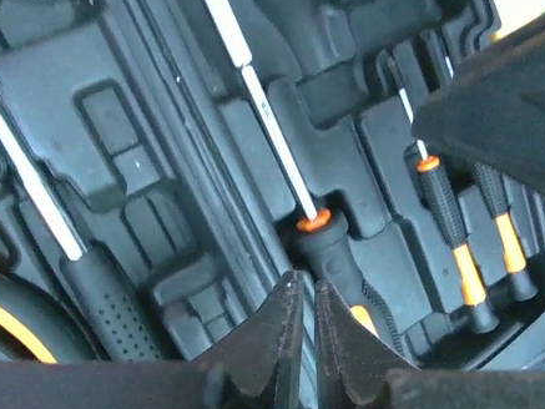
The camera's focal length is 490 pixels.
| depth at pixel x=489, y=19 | 22.2 cm |
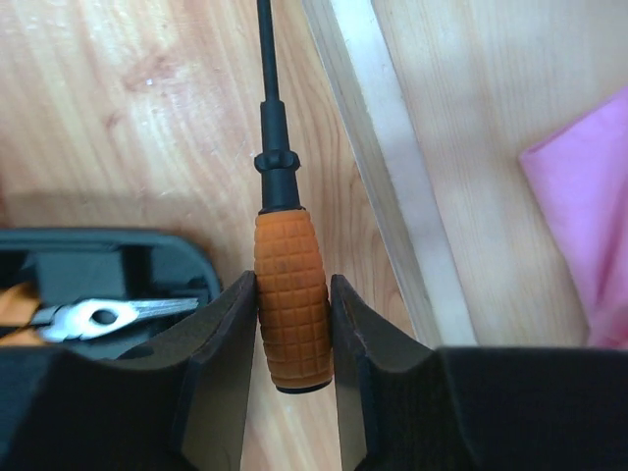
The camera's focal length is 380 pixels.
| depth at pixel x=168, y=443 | 6.3 cm |
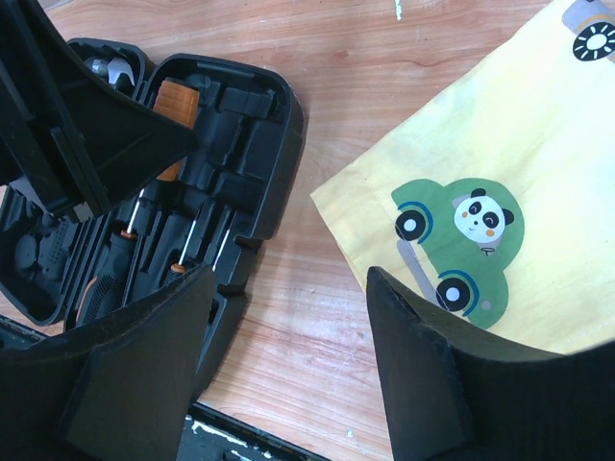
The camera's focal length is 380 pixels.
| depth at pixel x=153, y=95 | 29.7 cm |
